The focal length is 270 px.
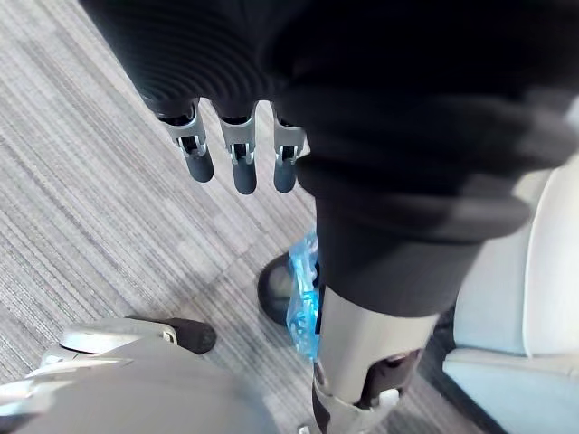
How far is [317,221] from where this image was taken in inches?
2.93

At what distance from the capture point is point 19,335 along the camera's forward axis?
42.7cm

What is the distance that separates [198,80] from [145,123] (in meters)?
0.592

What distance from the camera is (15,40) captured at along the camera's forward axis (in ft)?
1.654

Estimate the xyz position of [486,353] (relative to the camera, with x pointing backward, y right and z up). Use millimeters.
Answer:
(-559, 392, -262)

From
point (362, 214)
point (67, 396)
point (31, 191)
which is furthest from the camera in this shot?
point (31, 191)

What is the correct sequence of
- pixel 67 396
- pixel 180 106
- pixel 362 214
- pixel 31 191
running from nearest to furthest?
pixel 362 214, pixel 180 106, pixel 67 396, pixel 31 191

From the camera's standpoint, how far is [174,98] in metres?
0.082

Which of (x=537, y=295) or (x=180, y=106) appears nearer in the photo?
(x=180, y=106)

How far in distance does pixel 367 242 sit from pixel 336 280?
0.016 metres

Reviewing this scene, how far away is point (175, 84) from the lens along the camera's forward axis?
0.073 meters

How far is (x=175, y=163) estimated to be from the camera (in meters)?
0.563

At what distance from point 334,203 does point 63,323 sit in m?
0.579

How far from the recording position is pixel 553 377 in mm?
439

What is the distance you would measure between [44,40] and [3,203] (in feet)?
1.102

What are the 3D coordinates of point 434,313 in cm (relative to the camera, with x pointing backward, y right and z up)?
(-7.3, 3.7, -2.3)

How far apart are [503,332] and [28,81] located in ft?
3.380

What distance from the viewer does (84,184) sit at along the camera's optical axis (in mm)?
501

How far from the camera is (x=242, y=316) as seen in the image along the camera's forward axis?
55.0cm

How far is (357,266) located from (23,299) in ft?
1.970

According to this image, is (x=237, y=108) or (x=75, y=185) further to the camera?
(x=75, y=185)

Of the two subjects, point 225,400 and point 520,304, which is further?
point 520,304

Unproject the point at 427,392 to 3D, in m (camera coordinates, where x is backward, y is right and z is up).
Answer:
(-0.675, 0.326, -0.414)
